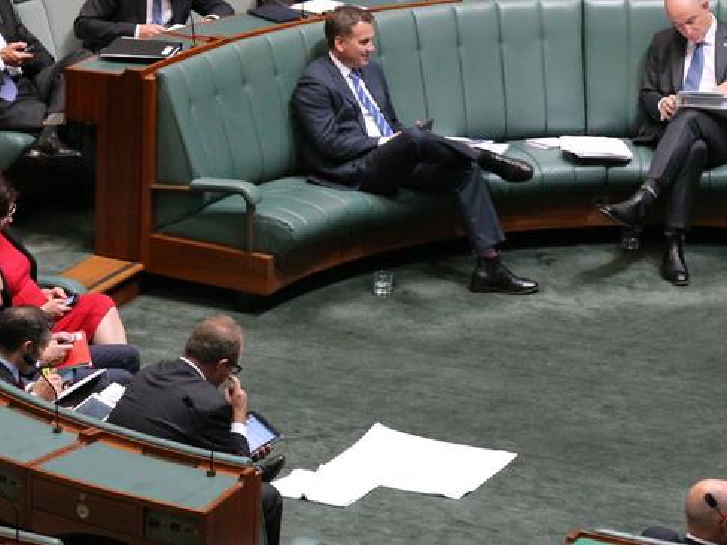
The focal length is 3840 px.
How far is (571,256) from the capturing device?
55.4 feet

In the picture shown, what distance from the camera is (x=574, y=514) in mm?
11743

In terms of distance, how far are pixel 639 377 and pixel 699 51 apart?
3434 mm

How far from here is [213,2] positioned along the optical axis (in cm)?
1841

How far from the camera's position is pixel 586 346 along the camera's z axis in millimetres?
14691

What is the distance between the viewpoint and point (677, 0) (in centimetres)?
1706

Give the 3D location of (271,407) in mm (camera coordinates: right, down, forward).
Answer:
(-317, 467, 13278)

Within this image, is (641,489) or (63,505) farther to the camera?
(641,489)

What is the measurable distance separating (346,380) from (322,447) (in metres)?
1.24

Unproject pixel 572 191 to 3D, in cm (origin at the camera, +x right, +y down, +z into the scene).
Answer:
(92, -36, 1692)

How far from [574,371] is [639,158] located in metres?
3.13

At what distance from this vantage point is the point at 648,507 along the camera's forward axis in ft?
39.1

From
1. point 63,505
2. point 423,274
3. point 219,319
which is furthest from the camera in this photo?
point 423,274

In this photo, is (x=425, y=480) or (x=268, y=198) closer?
(x=425, y=480)

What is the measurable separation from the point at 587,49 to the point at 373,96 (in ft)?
5.73

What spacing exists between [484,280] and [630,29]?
7.81ft

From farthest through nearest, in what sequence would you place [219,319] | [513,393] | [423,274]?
[423,274] → [513,393] → [219,319]

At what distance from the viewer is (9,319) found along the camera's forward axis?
1082 cm

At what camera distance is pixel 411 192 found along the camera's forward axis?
53.2ft

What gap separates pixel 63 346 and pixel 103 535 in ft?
10.0

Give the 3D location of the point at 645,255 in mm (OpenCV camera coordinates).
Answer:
(1247, -76, 16953)

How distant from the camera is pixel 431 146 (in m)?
15.8

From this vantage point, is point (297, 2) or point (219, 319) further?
point (297, 2)
